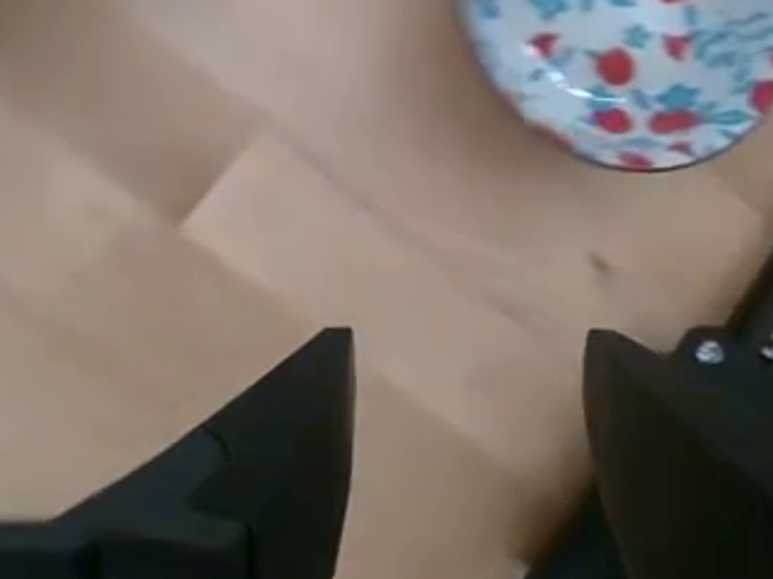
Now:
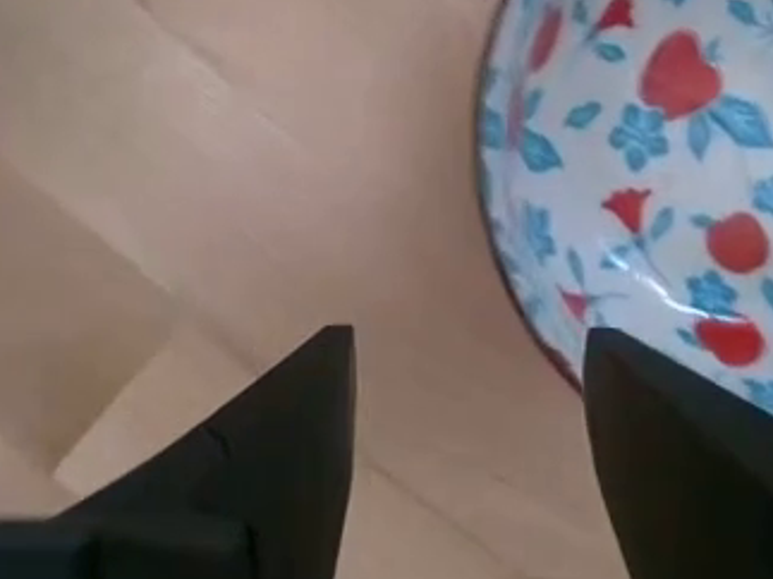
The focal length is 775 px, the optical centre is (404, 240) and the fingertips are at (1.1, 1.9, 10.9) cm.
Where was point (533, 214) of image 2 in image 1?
[487, 42]
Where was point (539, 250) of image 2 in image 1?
[493, 62]
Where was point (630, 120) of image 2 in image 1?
out of view
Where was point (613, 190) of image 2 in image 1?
[535, 33]
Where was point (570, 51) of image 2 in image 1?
out of view
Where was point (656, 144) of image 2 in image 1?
[560, 4]
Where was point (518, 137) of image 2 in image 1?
out of view
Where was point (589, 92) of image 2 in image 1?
out of view
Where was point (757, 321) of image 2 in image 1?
[629, 111]
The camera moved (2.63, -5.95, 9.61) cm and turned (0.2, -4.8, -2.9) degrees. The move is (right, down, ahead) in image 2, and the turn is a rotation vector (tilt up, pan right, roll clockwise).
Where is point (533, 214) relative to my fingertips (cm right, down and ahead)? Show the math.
In image 1: (487, 42)
Lens distortion: small
Corrected for the turn = (487, 42) rotated by (-0.2, 4.8, 2.9) degrees = (563, 48)
Parallax in y = 48 − 214 = -166 px
Pixels from centre = 48 − 240 = -192 px
Depth = (focal length × move down − pixels from centre × move ahead) ÷ parallax = (775 × (-5.95) − (-192) × 9.61) ÷ (-166) = (-4611.25 − (-1845.12)) ÷ (-166) = -2766.13 ÷ (-166) = 16.7 cm
Right of the camera = (x − centre x) × depth ÷ focal length = (533 − 404) × 16.7 ÷ 775 = 2.8 cm
Down from the camera = (y − centre y) × depth ÷ focal length = (214 − 240) × 16.7 ÷ 775 = -0.6 cm
From the fingertips = (right, down, depth) − fingertips = (2.8, -0.6, 16.7) − (1.1, 1.9, 10.9) = (1.7, -2.5, 5.8) cm
Between the fingers? no
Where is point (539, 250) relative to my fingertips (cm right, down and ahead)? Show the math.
In image 1: (493, 62)
Lens distortion: small
Corrected for the turn = (493, 62) rotated by (-0.2, 4.8, 2.9) degrees = (568, 69)
Parallax in y = 69 − 250 = -181 px
Pixels from centre = 69 − 240 = -171 px
Depth = (focal length × move down − pixels from centre × move ahead) ÷ parallax = (775 × (-5.95) − (-171) × 9.61) ÷ (-181) = (-4611.25 − (-1643.31)) ÷ (-181) = -2967.94 ÷ (-181) = 16.4 cm
Right of the camera = (x − centre x) × depth ÷ focal length = (539 − 404) × 16.4 ÷ 775 = 2.9 cm
Down from the camera = (y − centre y) × depth ÷ focal length = (250 − 240) × 16.4 ÷ 775 = 0.2 cm
From the fingertips = (right, down, depth) − fingertips = (2.9, 0.2, 16.4) − (1.1, 1.9, 10.9) = (1.8, -1.7, 5.5) cm
Between the fingers? no
